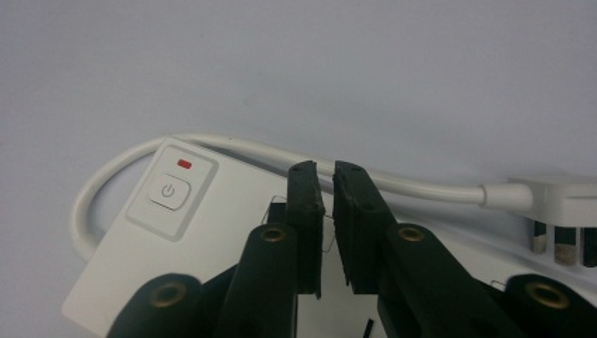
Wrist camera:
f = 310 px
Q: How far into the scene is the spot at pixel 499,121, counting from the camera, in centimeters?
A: 15.9 cm.
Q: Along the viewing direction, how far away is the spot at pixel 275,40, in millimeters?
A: 194 mm.
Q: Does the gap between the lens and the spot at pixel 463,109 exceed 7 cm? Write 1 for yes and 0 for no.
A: 1
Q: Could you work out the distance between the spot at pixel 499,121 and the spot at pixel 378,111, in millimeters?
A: It's about 62 mm.
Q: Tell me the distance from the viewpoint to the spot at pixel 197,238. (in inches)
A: Roughly 5.0 in.
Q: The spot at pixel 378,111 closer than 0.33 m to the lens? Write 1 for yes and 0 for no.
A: 1
